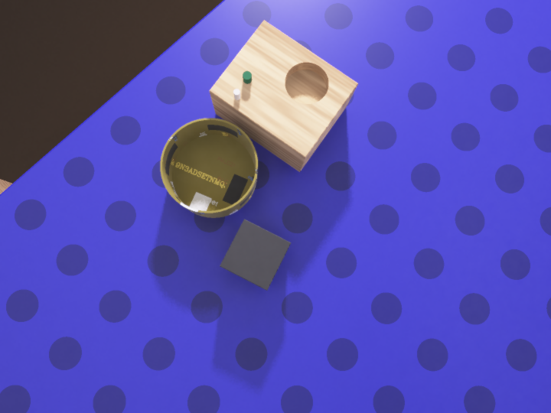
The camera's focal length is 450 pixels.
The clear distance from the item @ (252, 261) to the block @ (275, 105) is 5.4cm.
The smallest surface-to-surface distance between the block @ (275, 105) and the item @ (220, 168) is 0.7cm.
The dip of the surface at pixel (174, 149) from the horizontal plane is 88°.
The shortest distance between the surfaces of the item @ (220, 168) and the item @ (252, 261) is 1.1cm.
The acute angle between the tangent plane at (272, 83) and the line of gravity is 90°.
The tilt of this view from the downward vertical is 9°.
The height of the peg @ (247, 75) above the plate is 0.7cm.
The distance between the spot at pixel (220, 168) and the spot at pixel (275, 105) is 6.6cm.
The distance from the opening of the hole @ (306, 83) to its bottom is 1.2cm.
